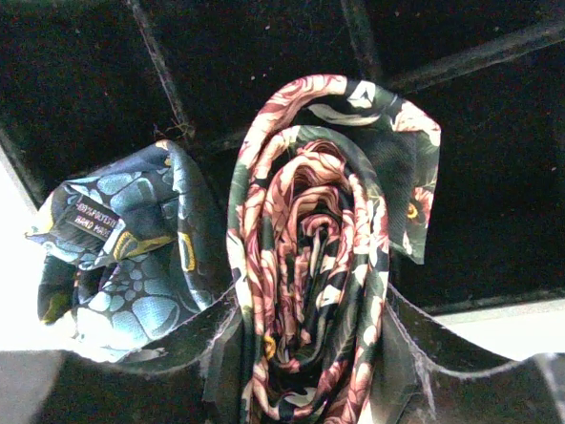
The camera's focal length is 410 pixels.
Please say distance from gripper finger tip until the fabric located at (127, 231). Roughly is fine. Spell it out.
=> eight centimetres
